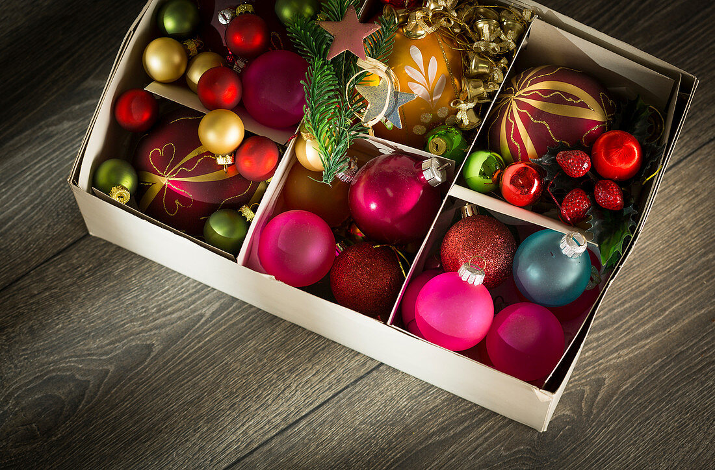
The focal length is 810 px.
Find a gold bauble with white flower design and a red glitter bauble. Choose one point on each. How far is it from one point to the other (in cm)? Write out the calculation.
Gold bauble with white flower design: at (427, 84), depth ~ 65.3 cm
Red glitter bauble: at (366, 279), depth ~ 62.7 cm
Offset in the image plane ~ 16.5 cm
Depth offset = 65.3 - 62.7 = 2.6 cm
Distance = sqrt(offset in the image plane**2 + depth offset**2) = sqrt(16.5**2 + 2.6**2) = 16.7 cm
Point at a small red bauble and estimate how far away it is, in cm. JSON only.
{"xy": [480, 248], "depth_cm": 62.1}
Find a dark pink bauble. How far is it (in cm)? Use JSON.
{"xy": [393, 199], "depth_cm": 61.8}
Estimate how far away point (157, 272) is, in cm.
72.8
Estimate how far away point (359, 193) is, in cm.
62.9
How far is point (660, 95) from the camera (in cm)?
67.6
